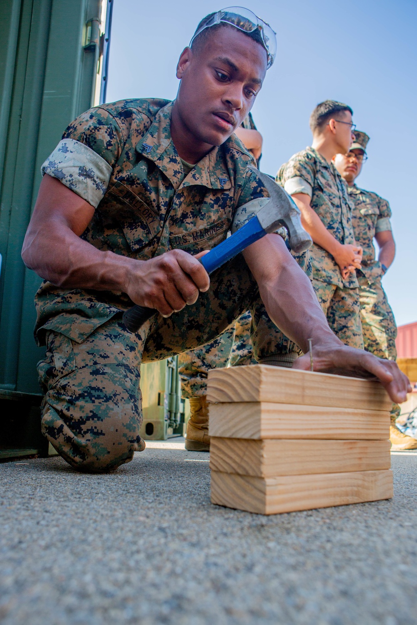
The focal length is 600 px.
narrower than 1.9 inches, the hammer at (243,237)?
no
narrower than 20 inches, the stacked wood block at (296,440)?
yes
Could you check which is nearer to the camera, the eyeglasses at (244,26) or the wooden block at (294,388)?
the wooden block
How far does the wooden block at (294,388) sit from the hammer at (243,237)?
11.7 inches
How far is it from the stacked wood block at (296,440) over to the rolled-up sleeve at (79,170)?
25.3 inches
